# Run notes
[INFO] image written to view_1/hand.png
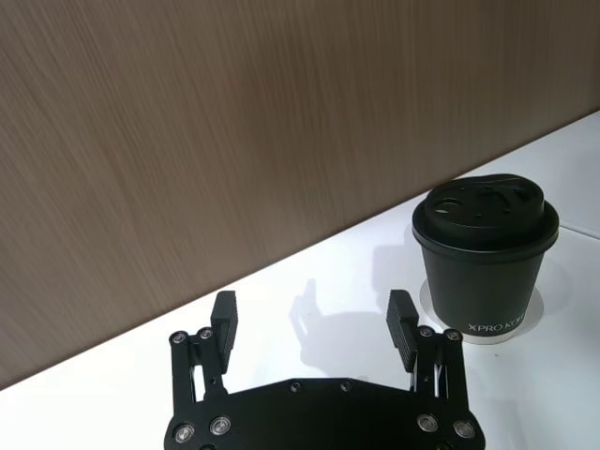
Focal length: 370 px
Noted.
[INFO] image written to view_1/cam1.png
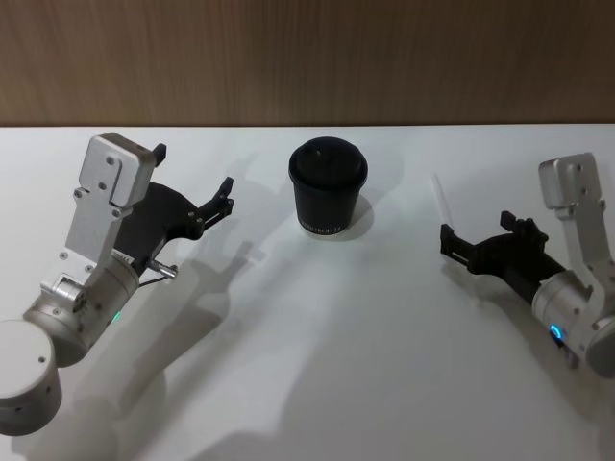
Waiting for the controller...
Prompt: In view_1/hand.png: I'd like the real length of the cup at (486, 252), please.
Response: 116 mm

